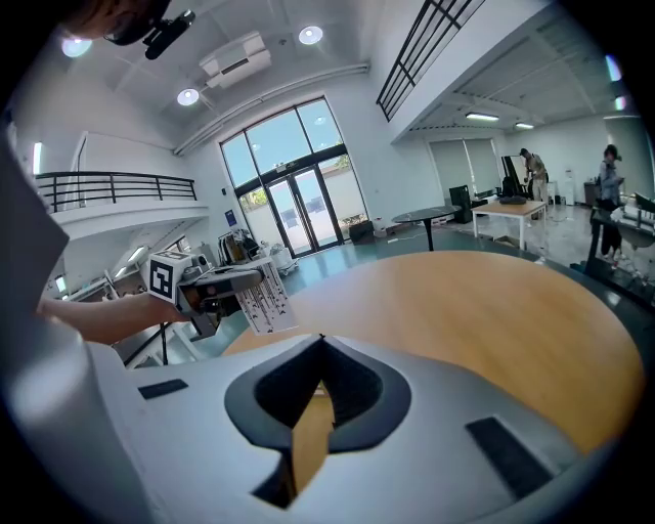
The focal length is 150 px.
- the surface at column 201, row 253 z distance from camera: 404.3 cm.
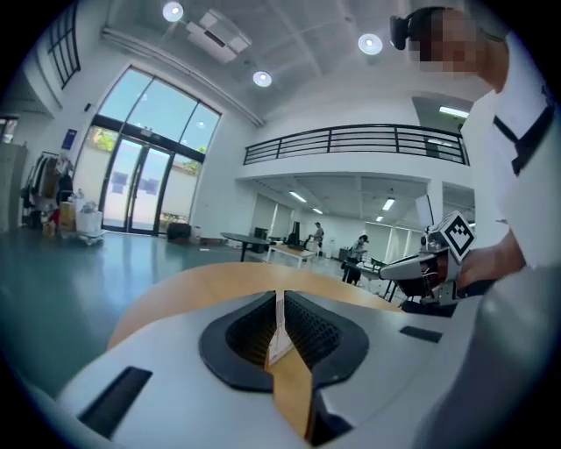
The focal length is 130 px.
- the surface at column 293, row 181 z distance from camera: 408.9 cm.
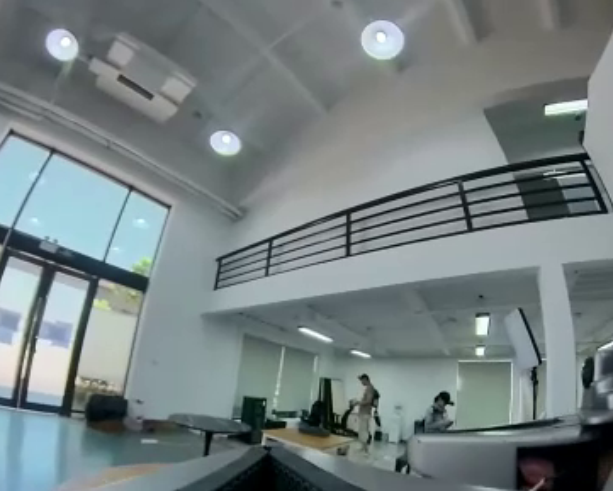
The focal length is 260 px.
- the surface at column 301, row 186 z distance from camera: 484.7 cm.
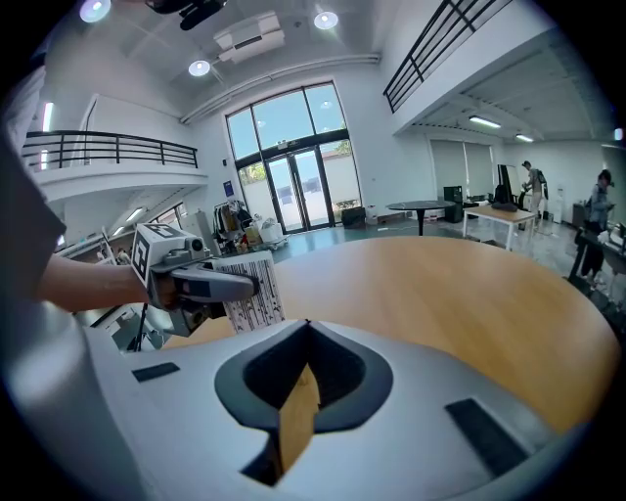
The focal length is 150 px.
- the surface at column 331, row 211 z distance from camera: 423.9 cm.
